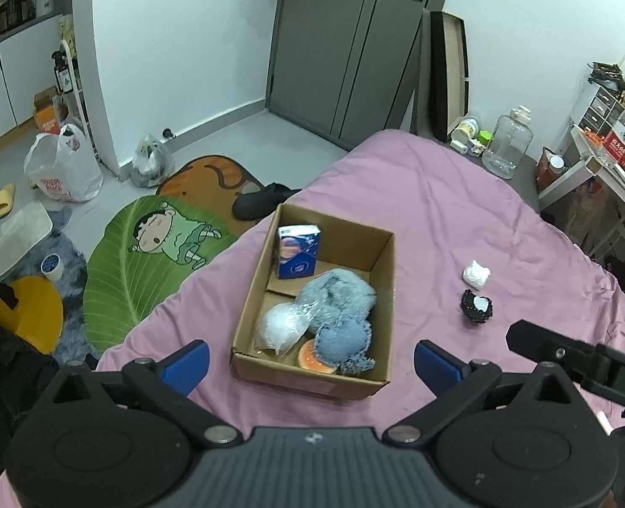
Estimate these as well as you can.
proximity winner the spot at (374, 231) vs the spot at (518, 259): the spot at (374, 231)
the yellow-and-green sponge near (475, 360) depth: yellow-and-green sponge not found
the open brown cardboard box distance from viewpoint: 0.31 metres
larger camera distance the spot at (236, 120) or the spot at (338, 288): the spot at (236, 120)
